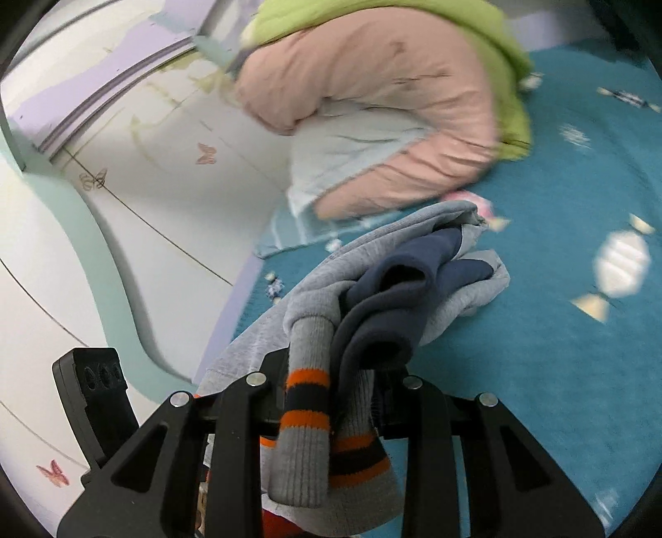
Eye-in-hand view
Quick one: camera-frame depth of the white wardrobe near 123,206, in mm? Maybe 537 millimetres.
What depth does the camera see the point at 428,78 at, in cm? About 26.6 centimetres from the camera.
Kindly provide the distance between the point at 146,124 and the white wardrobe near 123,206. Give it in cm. They're about 30.3 centimetres apart.
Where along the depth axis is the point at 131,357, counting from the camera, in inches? The camera is 19.1 inches from the point at 131,357.
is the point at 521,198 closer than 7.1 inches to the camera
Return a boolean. False
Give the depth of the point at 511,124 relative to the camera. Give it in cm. Looks like 29.9 centimetres.
